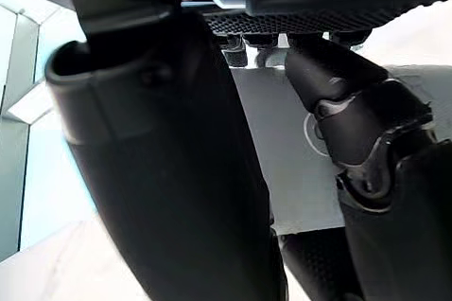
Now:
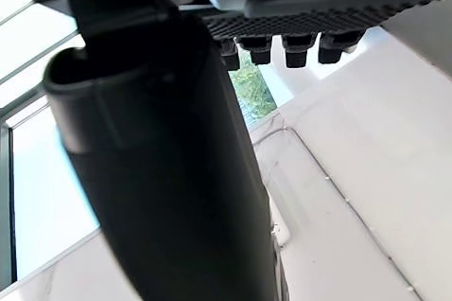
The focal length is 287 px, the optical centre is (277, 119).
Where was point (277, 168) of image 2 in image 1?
hidden
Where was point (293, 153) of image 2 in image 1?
hidden
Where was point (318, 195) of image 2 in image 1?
hidden
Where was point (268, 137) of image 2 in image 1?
hidden
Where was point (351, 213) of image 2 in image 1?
hidden
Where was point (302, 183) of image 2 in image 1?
hidden
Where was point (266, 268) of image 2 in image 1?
on the gripper
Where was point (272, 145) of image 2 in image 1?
hidden
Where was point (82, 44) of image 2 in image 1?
on the gripper
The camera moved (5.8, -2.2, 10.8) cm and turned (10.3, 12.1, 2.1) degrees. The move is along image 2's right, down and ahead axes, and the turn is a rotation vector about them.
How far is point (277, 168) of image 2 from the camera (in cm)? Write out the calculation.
Same point in image 1: hidden, so can't triangulate
Estimated depth: about 72.5 cm
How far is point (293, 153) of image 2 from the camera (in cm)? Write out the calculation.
Same point in image 1: hidden, so can't triangulate
Estimated depth: about 73.3 cm
